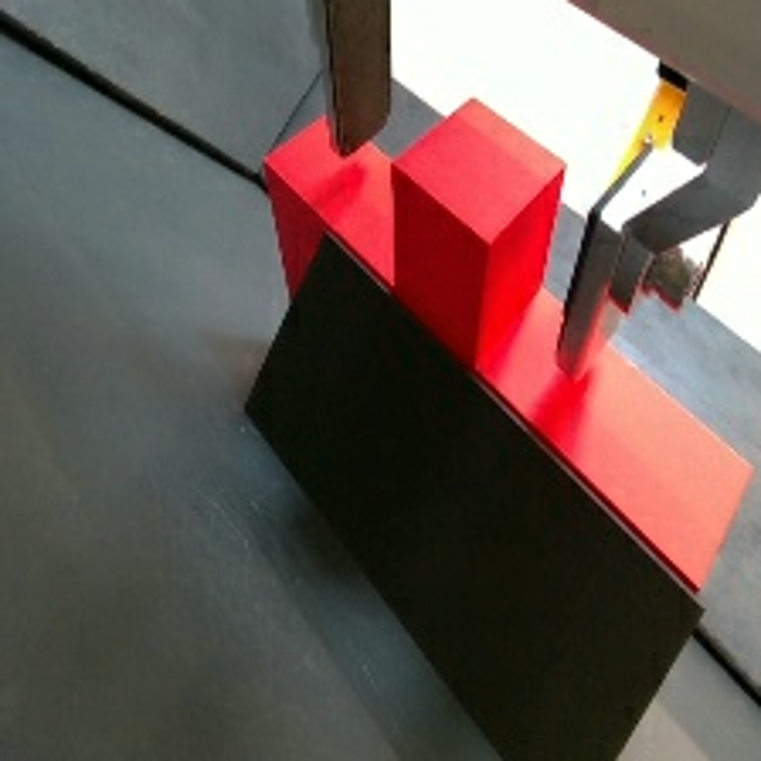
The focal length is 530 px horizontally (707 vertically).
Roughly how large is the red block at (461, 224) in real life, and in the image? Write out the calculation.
Real span ≈ 4.4 cm
Opposite edges: (395, 176), (538, 280)
Span in pixels = √((538 − 395)² + (280 − 176)²) = 177 px
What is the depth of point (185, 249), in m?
0.235
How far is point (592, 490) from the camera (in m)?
0.123
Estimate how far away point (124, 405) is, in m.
0.126
